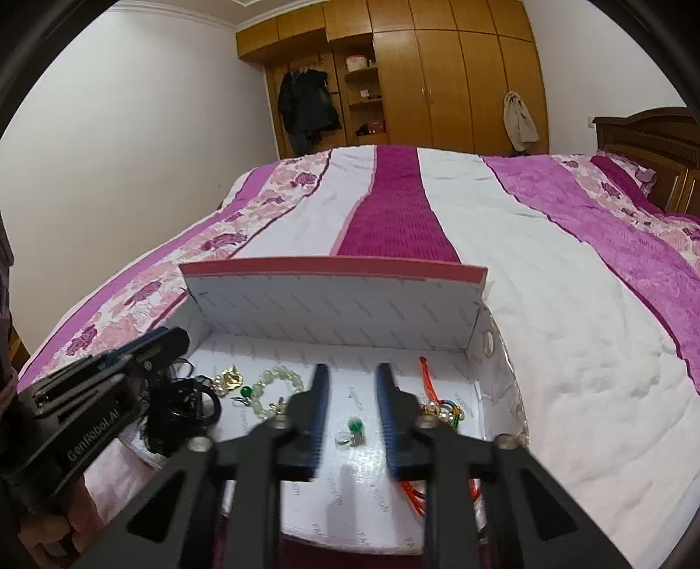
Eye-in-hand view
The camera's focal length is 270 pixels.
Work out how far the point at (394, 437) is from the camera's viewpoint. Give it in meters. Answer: 0.077 m
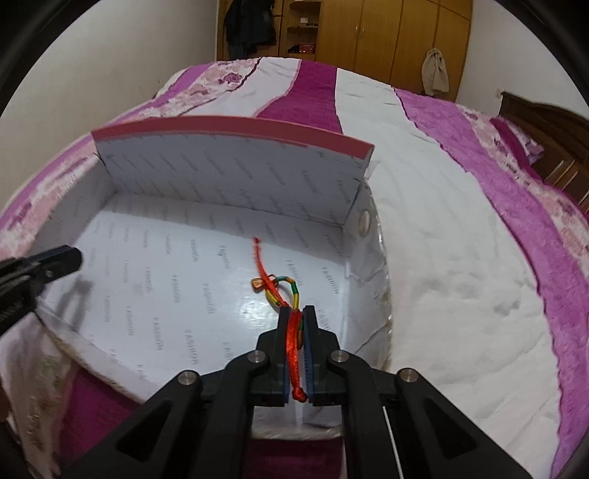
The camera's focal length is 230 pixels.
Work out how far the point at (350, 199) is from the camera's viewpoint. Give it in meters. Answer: 0.162 m
